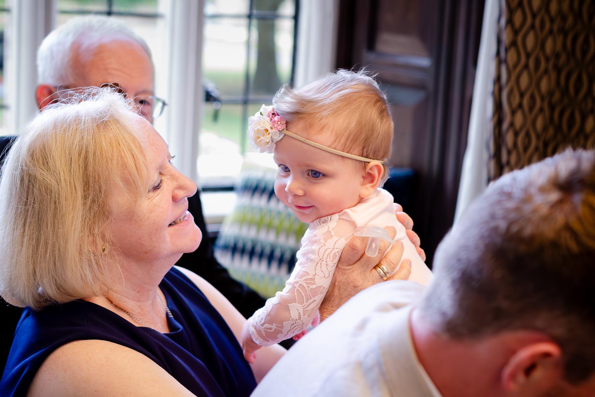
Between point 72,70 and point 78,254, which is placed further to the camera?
point 72,70

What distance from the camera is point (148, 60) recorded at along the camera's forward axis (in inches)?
89.5

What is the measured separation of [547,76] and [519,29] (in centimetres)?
31

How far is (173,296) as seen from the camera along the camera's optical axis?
1634mm

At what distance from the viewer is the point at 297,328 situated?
1.38 meters

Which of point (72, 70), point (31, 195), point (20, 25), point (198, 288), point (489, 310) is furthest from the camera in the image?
point (20, 25)

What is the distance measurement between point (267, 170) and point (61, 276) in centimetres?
210

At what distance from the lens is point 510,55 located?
271 cm

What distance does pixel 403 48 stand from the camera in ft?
11.4

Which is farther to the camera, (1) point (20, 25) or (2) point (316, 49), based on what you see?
(2) point (316, 49)

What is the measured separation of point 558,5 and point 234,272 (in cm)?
227

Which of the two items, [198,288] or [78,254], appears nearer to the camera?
[78,254]

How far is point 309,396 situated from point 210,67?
3262mm

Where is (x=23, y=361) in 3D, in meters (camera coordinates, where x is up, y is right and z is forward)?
(-0.36, -0.60, 1.21)

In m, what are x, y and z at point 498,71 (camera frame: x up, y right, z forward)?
(0.63, 1.00, 2.76)

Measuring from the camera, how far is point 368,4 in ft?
12.1

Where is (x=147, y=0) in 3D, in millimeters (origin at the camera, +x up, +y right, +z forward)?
(1253, -948, 3498)

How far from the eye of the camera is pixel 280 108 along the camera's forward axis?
1.48m

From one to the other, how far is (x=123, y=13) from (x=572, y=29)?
2.58 metres

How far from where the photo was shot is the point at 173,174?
4.72 ft

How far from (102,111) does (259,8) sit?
268cm

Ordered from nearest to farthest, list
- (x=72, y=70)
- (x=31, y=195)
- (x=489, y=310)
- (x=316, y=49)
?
(x=489, y=310) < (x=31, y=195) < (x=72, y=70) < (x=316, y=49)

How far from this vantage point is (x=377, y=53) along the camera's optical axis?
366 cm
